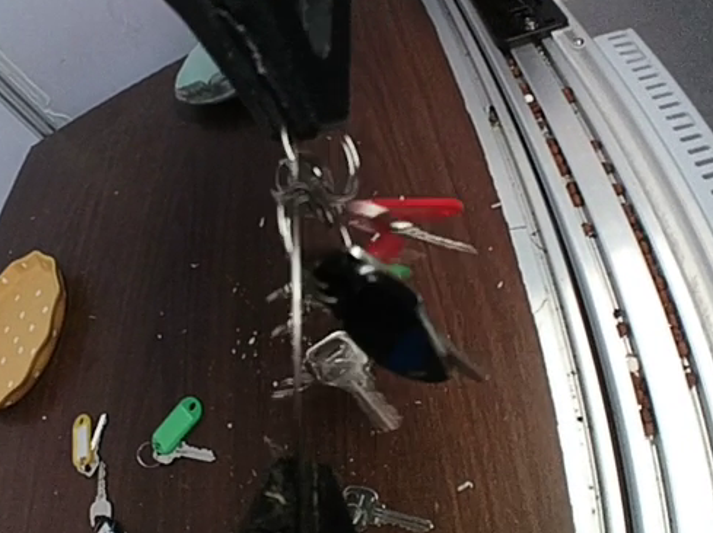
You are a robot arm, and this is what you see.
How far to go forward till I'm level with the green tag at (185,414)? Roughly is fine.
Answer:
The green tag at (185,414): 17 centimetres.
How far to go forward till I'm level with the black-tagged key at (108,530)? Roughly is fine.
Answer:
The black-tagged key at (108,530): 11 centimetres.
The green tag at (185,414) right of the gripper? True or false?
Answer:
false
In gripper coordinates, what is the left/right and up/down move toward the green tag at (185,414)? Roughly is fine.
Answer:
To line the gripper up with the green tag at (185,414) in its own frame, it should move 8 centimetres to the left and 16 centimetres down.
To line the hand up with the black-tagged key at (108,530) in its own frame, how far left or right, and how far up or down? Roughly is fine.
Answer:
Move the gripper 14 centimetres to the left and 23 centimetres down.
